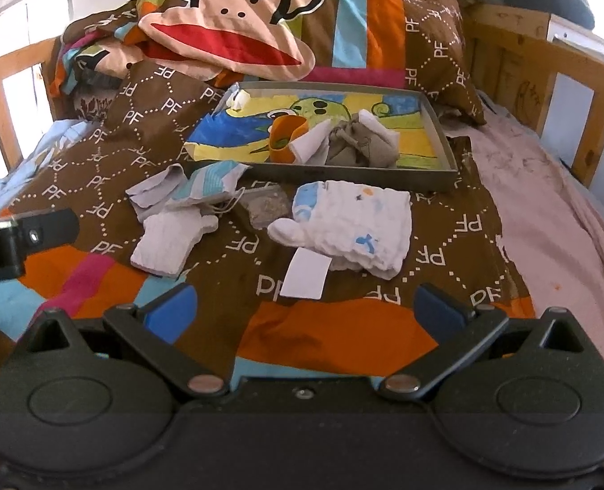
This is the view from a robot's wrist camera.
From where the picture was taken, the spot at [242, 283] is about 297 mm away.
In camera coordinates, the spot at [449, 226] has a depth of 345 mm.
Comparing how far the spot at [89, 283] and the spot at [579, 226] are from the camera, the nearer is the spot at [89, 283].
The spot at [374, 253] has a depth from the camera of 279 mm.
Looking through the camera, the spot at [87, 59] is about 496 mm away.
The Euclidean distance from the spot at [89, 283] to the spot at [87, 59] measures 516 mm.
